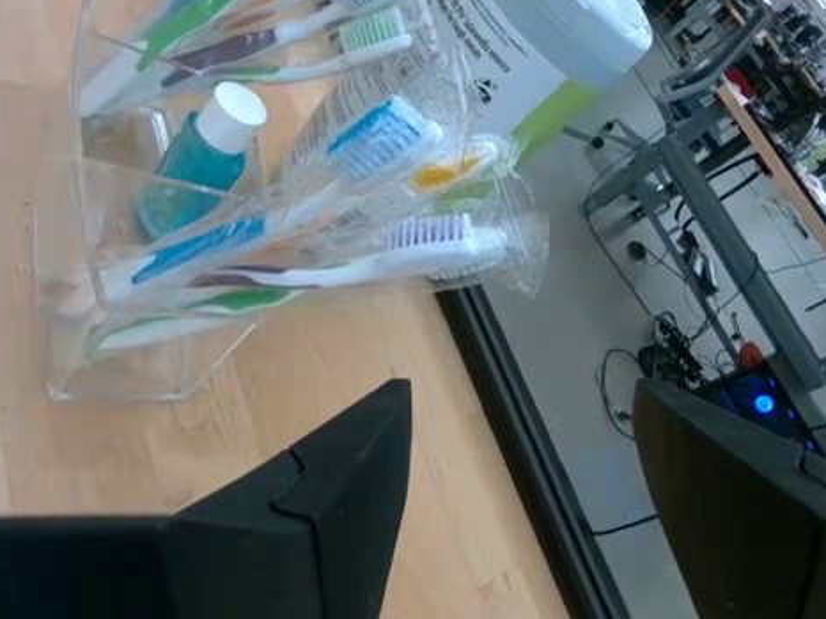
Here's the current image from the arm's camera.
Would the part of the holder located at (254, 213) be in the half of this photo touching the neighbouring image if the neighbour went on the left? yes
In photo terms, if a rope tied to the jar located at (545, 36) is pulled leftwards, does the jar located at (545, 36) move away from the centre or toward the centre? toward the centre
